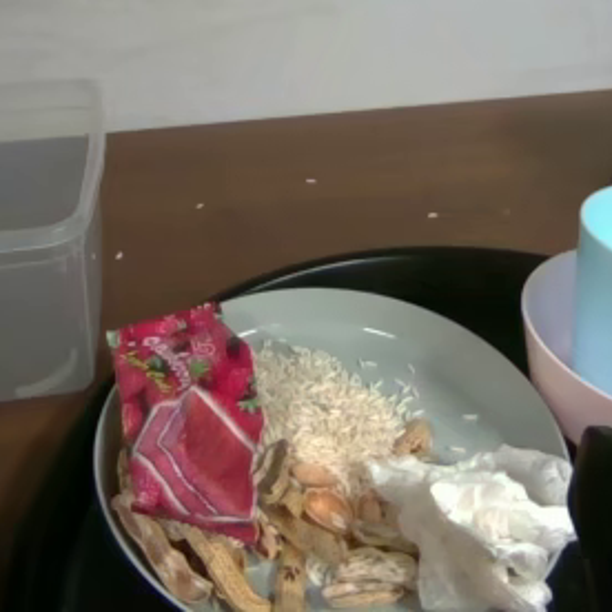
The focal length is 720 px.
Question: how wide the red wrapper is (centimetres)?
Answer: 5.1

